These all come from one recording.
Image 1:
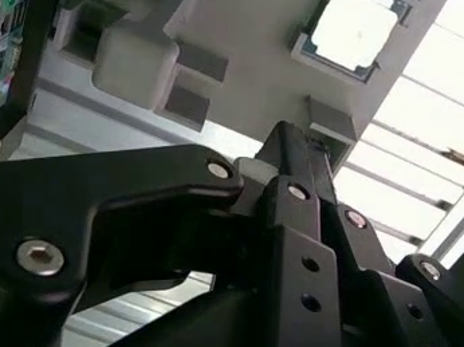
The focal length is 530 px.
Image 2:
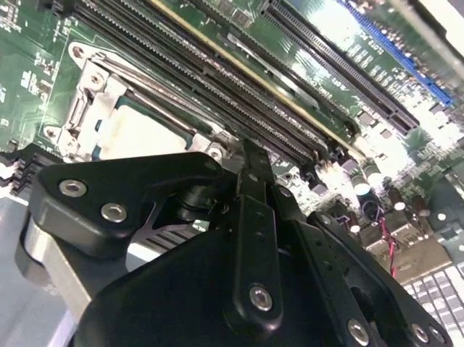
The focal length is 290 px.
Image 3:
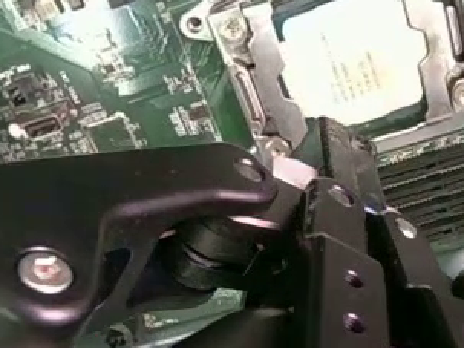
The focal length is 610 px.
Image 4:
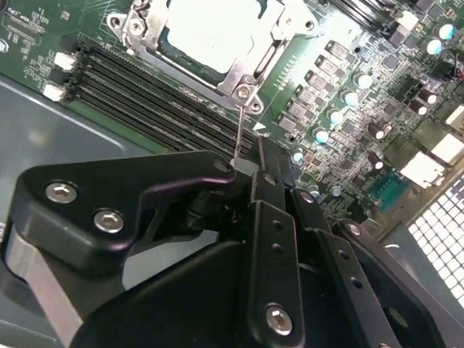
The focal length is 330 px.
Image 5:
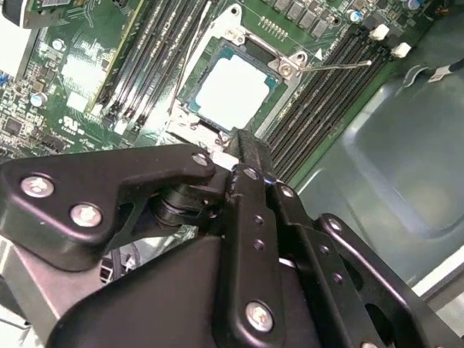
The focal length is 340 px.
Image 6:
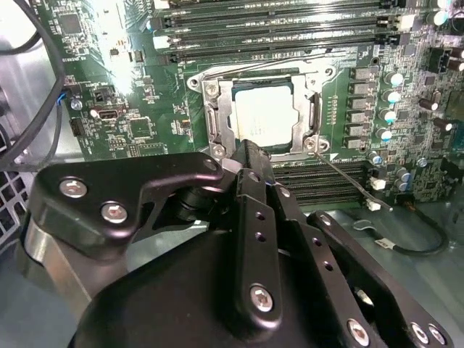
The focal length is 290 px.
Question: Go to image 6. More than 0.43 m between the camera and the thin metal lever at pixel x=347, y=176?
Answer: No

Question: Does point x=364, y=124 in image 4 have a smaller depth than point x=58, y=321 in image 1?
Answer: No

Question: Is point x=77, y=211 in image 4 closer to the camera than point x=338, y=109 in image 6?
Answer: Yes

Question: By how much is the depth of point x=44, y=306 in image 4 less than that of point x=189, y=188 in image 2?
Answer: 0.036 m

